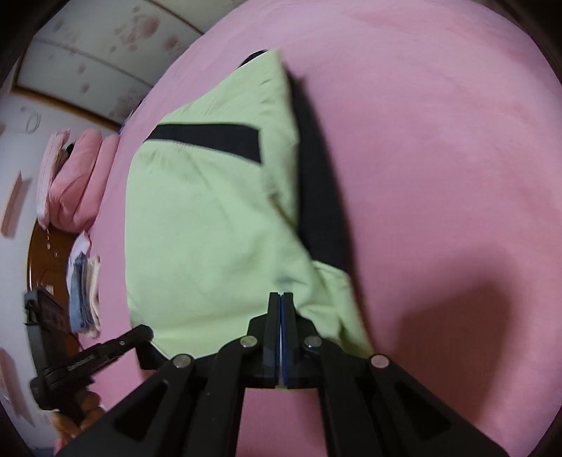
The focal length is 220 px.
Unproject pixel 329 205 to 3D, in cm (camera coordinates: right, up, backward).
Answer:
(3.0, 2.2, -12.9)

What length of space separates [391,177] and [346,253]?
0.181 feet

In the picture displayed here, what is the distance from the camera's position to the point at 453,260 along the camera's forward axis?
0.287 ft

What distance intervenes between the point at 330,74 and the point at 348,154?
0.10 meters

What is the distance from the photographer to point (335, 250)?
120 mm

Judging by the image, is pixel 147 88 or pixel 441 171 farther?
pixel 147 88

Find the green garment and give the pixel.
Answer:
(211, 217)

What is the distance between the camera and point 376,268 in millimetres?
113

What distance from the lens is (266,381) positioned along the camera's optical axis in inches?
2.46

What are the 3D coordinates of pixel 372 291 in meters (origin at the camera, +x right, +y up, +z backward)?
(0.052, -0.029, -0.112)

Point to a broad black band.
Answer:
[320, 196]

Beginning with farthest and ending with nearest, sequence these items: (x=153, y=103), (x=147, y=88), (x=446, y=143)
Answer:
(x=147, y=88) → (x=153, y=103) → (x=446, y=143)

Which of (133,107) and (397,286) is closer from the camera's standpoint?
(397,286)

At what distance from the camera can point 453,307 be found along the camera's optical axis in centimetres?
8.4

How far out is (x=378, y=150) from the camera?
0.400 feet

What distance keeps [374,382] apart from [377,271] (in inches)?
2.74

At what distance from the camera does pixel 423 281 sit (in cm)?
9.6

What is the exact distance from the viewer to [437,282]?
0.09m

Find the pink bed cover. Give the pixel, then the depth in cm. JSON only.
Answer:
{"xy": [439, 140], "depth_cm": 9.7}

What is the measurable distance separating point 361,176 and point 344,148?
2.7cm
